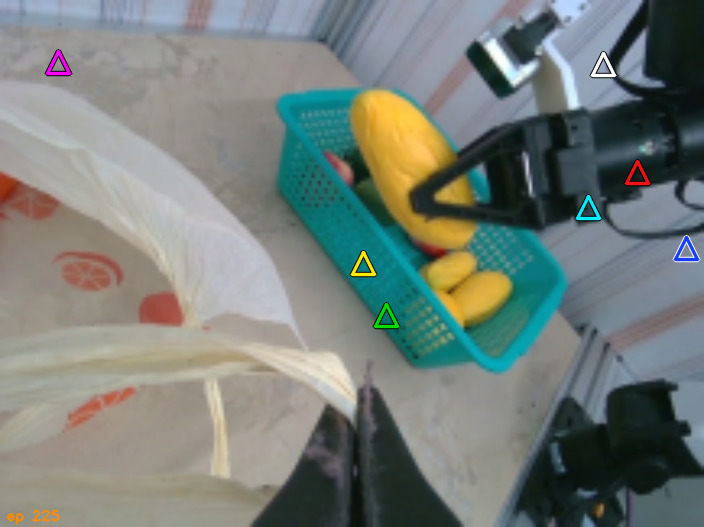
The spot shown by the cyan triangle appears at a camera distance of 241 millimetres.
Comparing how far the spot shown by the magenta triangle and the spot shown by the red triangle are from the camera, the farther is the spot shown by the magenta triangle.
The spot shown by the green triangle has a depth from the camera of 448 millimetres.
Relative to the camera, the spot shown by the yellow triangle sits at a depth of 440 millimetres.
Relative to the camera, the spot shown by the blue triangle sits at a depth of 622 millimetres.
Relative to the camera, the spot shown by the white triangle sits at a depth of 612 millimetres.
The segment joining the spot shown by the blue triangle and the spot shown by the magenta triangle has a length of 844 millimetres.
